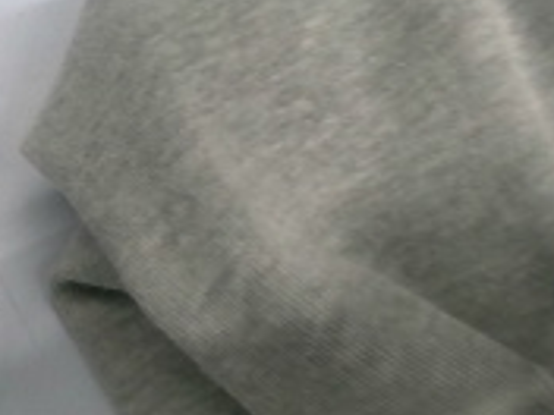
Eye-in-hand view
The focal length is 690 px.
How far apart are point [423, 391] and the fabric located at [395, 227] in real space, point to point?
About 0.9 in
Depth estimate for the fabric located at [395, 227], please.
About 4.0 in
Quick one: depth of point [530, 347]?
About 3.6 in
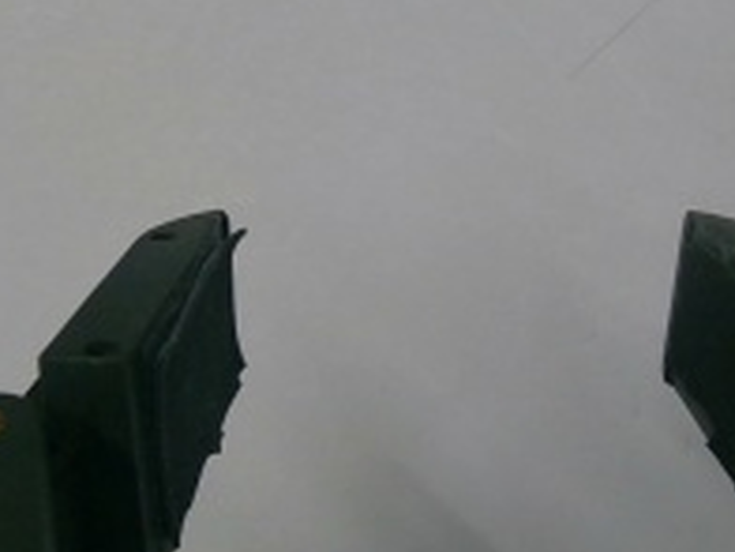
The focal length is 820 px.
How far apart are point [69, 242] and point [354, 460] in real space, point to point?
About 3.7 in
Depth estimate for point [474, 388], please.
About 6.2 in
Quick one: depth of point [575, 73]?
About 8.2 in
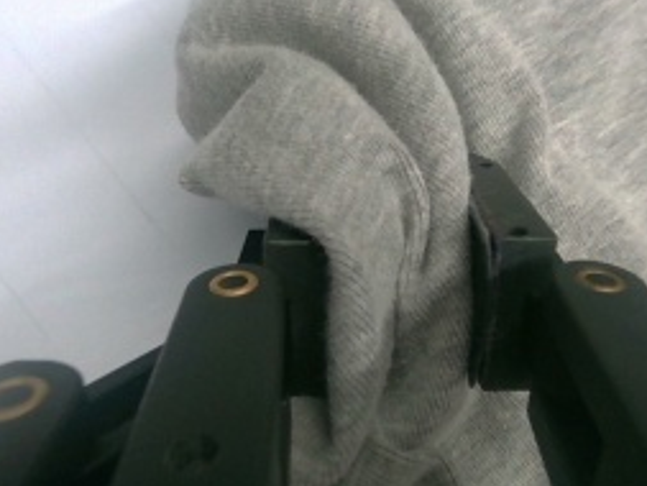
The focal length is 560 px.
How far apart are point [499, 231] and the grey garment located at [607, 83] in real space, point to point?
About 4.4 in
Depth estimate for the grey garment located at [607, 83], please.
About 6.5 in
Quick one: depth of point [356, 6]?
About 3.9 in
